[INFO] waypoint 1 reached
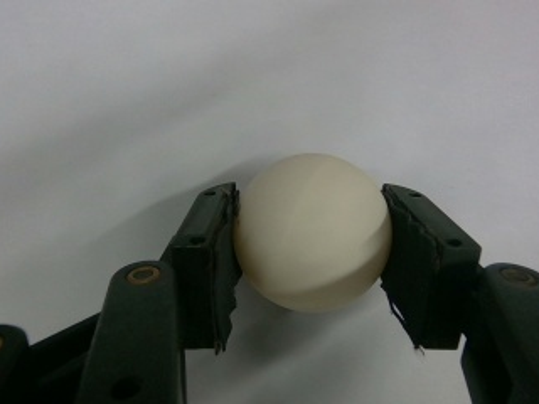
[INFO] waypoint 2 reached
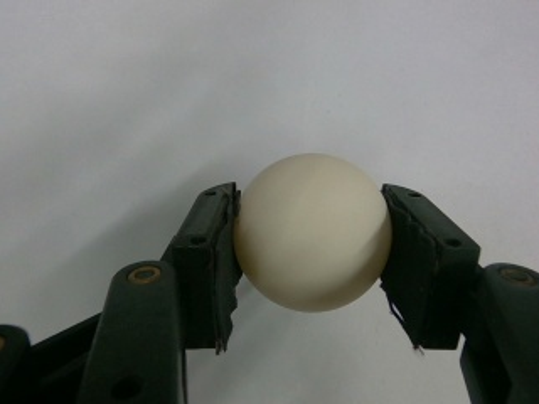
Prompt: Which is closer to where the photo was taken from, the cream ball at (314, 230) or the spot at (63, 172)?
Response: cream ball at (314, 230)

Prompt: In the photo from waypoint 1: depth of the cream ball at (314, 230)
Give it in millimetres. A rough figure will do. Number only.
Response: 68

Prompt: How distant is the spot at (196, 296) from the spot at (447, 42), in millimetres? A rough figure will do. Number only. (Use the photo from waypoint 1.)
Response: 128

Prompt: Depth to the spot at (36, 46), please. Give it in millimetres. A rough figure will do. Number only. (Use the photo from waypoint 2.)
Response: 149

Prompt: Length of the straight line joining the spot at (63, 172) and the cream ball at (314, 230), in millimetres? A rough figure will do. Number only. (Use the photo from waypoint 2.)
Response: 116

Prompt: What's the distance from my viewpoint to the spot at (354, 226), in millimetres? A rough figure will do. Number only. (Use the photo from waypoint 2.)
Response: 72

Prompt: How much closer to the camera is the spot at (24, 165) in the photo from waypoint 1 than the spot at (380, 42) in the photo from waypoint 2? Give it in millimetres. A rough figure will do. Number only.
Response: 55

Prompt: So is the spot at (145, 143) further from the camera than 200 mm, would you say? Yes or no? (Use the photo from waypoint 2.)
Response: No.

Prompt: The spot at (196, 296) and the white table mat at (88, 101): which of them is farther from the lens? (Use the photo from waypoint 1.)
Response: white table mat at (88, 101)

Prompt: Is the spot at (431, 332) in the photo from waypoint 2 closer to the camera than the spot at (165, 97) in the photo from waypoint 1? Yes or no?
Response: Yes.

